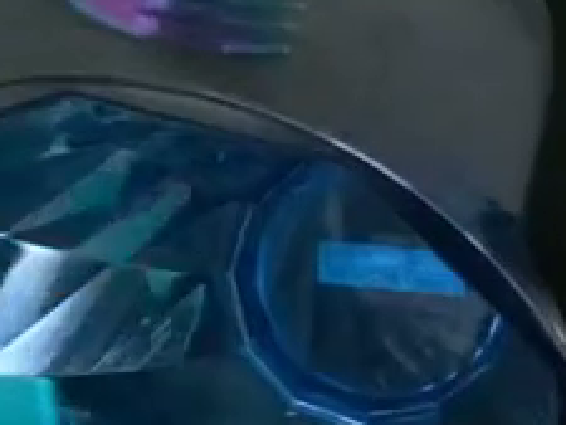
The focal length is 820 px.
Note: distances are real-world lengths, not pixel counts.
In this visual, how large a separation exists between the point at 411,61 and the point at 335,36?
0.021 metres

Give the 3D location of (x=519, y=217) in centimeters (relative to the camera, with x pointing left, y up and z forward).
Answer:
(-6.2, -0.1, 20.9)

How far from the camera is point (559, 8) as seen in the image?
213 millimetres

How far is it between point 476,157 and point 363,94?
3.4cm

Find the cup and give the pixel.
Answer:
(149, 363)

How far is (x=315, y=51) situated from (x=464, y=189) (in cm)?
5.4

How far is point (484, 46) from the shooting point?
0.217m

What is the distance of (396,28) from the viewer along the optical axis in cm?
22.1

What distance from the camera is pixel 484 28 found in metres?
0.218

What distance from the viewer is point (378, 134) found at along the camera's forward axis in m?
0.217

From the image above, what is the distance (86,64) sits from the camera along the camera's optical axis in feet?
0.752

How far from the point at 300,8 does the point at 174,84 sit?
0.038 metres

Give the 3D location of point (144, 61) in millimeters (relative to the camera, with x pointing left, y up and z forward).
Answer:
(34, 39, 227)

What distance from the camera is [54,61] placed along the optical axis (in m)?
0.230

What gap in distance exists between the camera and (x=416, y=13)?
221mm
